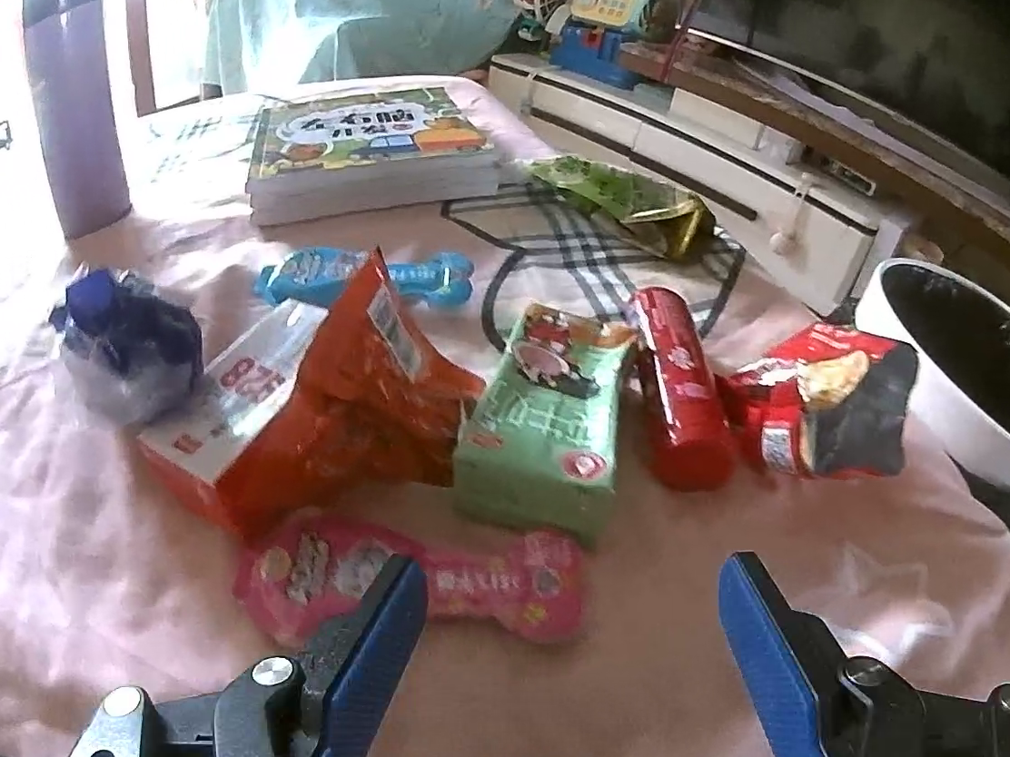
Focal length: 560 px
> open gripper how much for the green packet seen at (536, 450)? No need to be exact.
about 0.04 m
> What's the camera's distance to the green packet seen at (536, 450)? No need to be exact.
about 0.16 m
